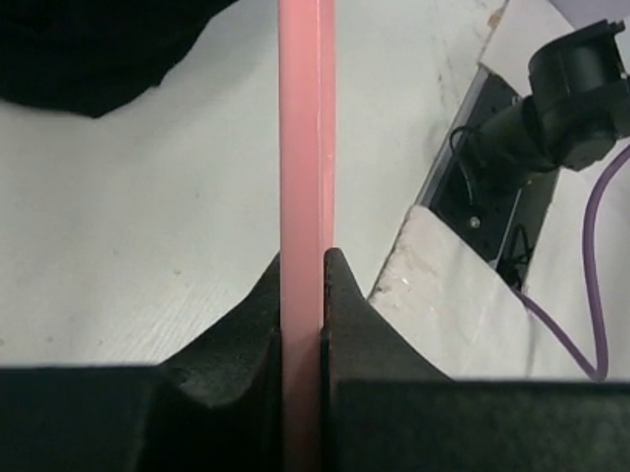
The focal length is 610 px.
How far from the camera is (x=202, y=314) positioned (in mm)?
350

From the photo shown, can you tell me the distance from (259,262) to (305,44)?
0.972ft

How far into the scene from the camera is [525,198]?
54.8 cm

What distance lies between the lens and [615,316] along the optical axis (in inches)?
22.18

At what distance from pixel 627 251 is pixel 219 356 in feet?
2.06

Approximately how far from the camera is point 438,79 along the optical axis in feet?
1.79

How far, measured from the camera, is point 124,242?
340 mm

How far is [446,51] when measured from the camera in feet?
1.87

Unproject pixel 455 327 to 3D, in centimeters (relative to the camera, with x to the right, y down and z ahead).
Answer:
(10.4, 6.7, 44.6)

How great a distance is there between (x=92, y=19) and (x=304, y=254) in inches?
11.10

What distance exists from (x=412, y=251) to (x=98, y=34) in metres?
0.26

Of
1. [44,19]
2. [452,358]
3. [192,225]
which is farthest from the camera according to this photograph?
[452,358]

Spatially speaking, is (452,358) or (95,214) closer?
(95,214)

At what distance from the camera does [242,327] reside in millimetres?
96

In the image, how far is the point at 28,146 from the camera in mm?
329

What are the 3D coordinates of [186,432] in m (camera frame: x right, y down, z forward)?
(-0.009, 0.014, 0.044)

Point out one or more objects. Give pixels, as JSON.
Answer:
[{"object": "hanger", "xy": [304, 47]}]

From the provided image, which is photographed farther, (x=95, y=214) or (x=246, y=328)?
(x=95, y=214)
